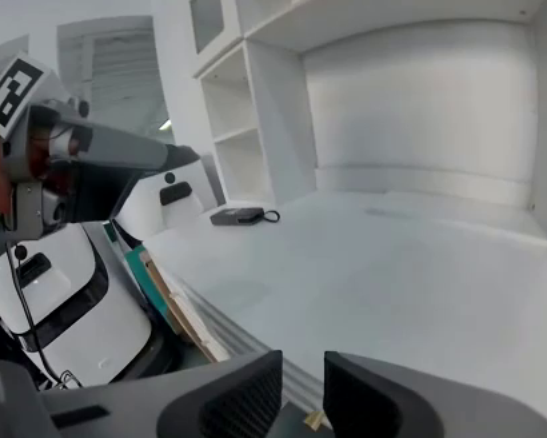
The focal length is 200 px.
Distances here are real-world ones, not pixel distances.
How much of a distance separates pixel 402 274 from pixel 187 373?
0.887 feet

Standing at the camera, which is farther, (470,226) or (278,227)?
(278,227)

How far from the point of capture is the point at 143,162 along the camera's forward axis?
6.56 inches

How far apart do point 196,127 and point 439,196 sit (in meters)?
1.38

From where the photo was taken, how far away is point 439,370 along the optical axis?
10.5 centimetres

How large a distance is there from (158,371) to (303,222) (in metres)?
1.10

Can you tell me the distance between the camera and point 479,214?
0.31 metres

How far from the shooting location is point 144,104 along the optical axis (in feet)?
12.24

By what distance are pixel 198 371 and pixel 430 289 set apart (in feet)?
0.85

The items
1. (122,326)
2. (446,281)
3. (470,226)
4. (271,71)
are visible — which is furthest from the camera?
(122,326)

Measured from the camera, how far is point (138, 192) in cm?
85.8

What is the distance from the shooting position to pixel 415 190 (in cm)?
51.3

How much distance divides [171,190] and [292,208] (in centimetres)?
67.1

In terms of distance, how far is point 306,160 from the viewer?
2.354 ft

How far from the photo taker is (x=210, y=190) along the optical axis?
113.3 centimetres

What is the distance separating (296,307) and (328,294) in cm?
4.5

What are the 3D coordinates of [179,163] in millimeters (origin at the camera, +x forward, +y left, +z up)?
(986, 467, 282)

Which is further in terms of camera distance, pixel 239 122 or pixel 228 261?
pixel 239 122

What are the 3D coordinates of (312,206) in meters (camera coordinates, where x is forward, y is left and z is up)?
(0.584, -0.114, 0.039)

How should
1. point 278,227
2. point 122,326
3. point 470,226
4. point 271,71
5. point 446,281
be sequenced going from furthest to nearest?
1. point 122,326
2. point 271,71
3. point 278,227
4. point 470,226
5. point 446,281

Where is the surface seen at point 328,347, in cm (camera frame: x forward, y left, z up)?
(16.2, -5.1, -12.2)

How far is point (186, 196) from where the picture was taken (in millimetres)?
1033

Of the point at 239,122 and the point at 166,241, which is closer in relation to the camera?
the point at 166,241
